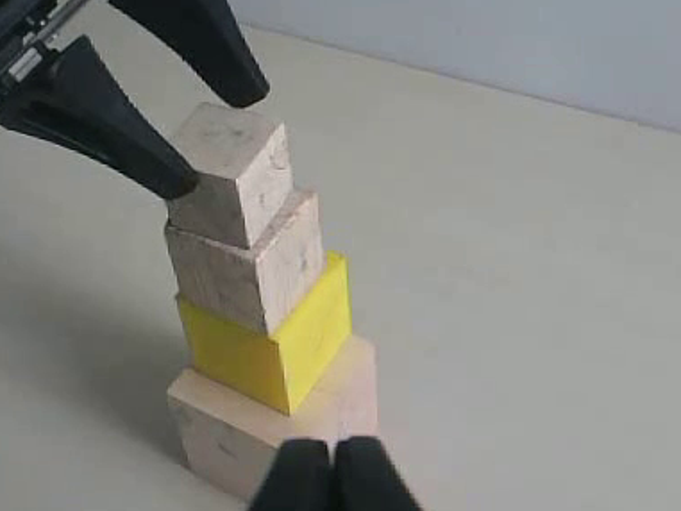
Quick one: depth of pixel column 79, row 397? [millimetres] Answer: Approximately 561mm.
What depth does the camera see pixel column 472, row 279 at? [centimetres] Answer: Approximately 60.6cm.
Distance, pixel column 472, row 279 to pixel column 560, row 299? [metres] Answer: Approximately 0.059m.
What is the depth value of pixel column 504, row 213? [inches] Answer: Approximately 25.7in.
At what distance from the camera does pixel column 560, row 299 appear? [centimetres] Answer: Approximately 58.7cm.
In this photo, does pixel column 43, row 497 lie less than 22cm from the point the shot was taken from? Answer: No.
